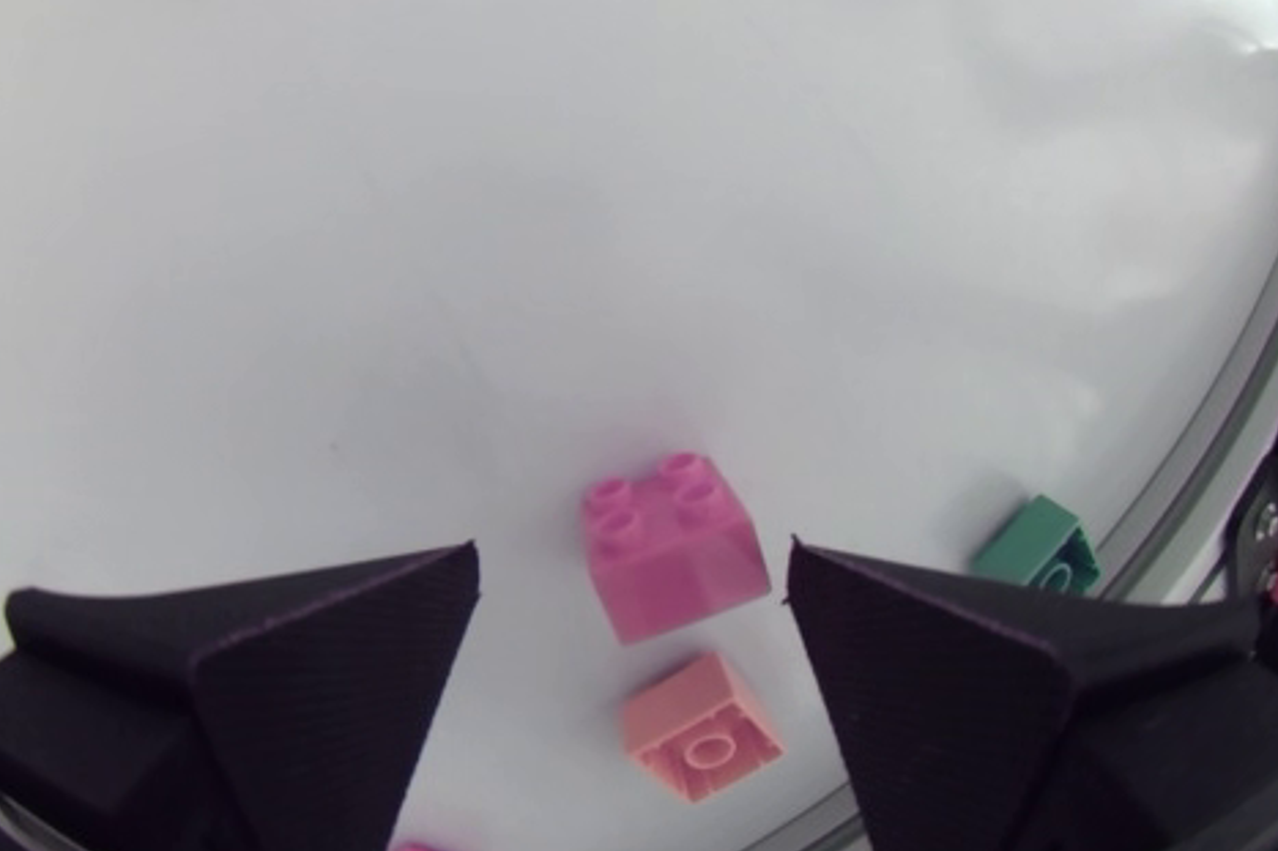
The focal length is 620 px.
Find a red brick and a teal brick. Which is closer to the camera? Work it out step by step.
Red brick: pixel (677, 543), depth ≈ 10.9 cm
Teal brick: pixel (1038, 543), depth ≈ 14.1 cm
Comparison: 10.9 < 14.1
Closer to the camera: red brick
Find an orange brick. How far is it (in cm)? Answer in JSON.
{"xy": [701, 723], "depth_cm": 14.0}
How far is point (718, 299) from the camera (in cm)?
13.0
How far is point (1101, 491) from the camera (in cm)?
16.2
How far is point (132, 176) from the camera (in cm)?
10.4
